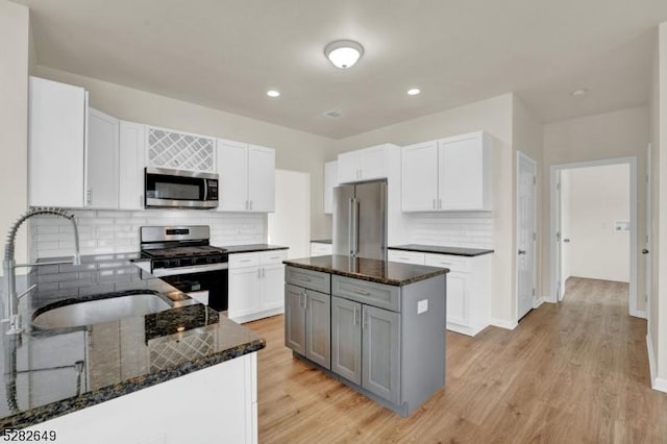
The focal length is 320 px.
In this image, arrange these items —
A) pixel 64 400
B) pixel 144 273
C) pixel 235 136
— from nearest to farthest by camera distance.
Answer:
pixel 64 400, pixel 144 273, pixel 235 136

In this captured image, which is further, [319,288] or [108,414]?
[319,288]

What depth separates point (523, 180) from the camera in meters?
4.17

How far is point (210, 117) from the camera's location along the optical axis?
4.20 metres

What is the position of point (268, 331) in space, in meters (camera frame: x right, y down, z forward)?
(-0.75, 1.26, 3.62)

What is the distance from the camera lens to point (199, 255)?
3381 millimetres

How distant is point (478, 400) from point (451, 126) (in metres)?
3.30

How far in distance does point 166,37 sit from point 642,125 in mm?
5730

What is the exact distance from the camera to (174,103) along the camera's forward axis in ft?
12.8

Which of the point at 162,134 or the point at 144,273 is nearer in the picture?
the point at 144,273

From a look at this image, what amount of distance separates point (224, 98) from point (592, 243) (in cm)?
764

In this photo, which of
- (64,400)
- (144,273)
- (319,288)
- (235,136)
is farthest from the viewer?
(235,136)

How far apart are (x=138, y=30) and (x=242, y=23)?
0.86 m

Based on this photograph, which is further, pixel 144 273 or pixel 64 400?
pixel 144 273

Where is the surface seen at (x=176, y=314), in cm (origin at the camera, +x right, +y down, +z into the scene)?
(-61, 36, 123)

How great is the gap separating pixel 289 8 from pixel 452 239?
329 centimetres

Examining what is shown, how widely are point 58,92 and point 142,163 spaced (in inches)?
42.9

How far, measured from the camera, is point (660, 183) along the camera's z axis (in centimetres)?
237

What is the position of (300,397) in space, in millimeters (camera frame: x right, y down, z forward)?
(-239, 1277, 2295)

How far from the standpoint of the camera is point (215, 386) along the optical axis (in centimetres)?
94

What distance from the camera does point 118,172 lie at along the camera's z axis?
3.20 m

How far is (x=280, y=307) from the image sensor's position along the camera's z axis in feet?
13.9

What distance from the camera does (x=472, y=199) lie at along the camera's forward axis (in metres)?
3.72
